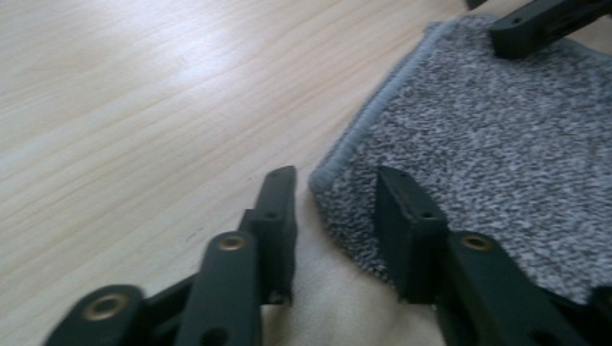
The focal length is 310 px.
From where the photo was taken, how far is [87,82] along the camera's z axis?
14.3cm

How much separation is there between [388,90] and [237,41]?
8.6 centimetres

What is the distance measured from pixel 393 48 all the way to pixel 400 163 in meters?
0.093

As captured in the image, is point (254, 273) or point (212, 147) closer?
point (254, 273)

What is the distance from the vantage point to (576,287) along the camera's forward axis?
0.281 feet

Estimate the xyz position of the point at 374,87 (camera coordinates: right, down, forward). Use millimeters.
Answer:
(33, -42, 152)

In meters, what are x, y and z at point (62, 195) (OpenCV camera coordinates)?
(-0.089, 0.008, 0.114)

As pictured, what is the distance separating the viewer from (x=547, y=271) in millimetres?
88

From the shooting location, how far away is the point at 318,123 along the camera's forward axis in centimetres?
13.9

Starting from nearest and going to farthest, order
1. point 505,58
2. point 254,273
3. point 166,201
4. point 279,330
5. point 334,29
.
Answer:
point 254,273 → point 279,330 → point 166,201 → point 505,58 → point 334,29

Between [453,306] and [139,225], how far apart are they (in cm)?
10.1

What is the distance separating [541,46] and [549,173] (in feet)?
0.265

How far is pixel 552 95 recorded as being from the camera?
13.2cm

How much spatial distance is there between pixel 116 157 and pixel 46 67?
0.226 ft

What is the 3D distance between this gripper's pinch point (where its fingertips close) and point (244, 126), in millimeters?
51

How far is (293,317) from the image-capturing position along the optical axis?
9.7 centimetres

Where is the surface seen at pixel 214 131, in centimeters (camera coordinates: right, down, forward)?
(-3.9, -1.8, 13.3)

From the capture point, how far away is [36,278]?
0.323ft

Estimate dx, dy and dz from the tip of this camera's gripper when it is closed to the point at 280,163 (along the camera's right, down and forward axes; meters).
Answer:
(-0.020, -0.011, 0.013)

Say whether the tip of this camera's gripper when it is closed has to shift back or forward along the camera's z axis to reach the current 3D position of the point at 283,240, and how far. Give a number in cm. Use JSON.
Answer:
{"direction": "back", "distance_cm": 4.1}

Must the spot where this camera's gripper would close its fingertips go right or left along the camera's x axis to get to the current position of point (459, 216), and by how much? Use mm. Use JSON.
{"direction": "right", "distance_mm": 38}

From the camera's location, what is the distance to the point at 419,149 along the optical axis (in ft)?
0.360

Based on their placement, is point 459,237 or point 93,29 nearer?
point 459,237

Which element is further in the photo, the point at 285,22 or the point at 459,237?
the point at 285,22

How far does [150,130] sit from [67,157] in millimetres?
32

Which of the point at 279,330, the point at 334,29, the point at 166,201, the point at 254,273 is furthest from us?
the point at 334,29

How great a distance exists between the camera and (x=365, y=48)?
0.168 m
